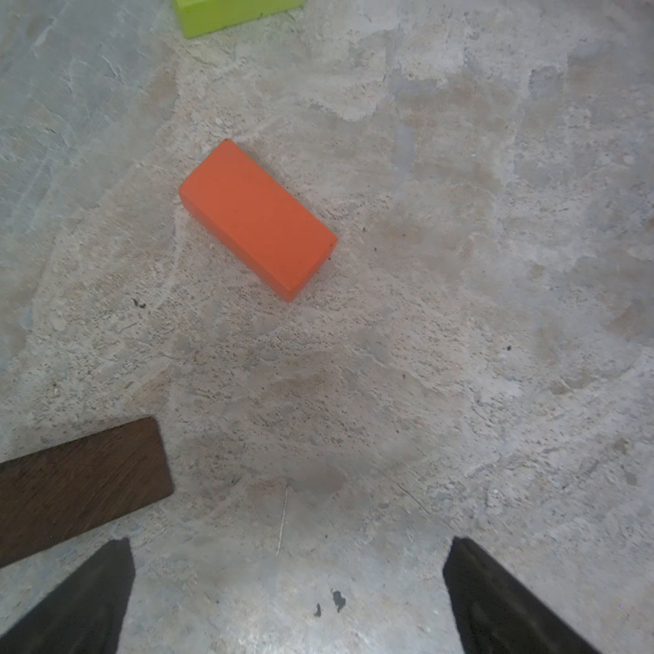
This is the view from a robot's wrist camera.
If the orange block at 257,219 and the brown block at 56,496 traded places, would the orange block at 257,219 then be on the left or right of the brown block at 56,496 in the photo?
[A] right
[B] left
[B]
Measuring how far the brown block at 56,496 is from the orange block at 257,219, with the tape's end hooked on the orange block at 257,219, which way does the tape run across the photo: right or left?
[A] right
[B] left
[B]
